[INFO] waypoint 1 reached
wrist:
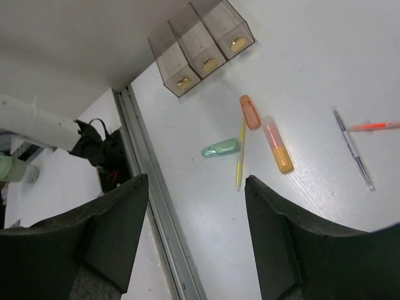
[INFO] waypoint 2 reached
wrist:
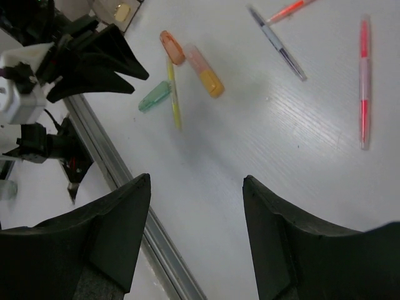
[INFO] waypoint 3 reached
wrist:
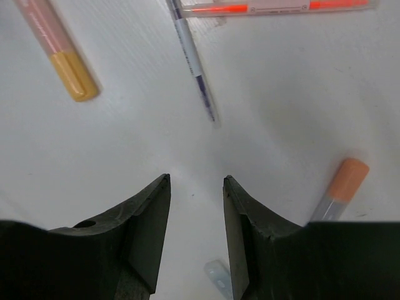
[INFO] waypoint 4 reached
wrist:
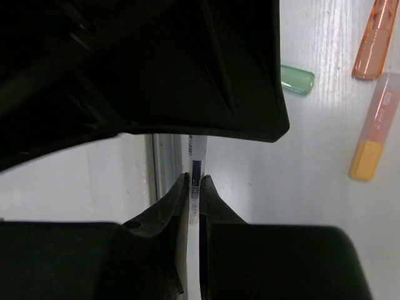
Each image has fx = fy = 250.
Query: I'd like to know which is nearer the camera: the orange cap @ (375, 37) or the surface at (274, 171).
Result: orange cap @ (375, 37)
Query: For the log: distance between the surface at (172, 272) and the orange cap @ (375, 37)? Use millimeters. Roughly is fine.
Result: 300
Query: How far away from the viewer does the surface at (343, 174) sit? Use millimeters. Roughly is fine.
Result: 289
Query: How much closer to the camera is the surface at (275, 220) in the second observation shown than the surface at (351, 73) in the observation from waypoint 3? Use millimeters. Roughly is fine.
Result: 135
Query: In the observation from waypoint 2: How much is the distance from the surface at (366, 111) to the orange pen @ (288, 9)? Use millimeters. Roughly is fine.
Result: 178
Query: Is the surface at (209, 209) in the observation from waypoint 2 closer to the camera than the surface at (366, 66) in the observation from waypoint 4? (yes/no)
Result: no
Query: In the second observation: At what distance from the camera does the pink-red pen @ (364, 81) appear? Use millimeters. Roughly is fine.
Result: 269
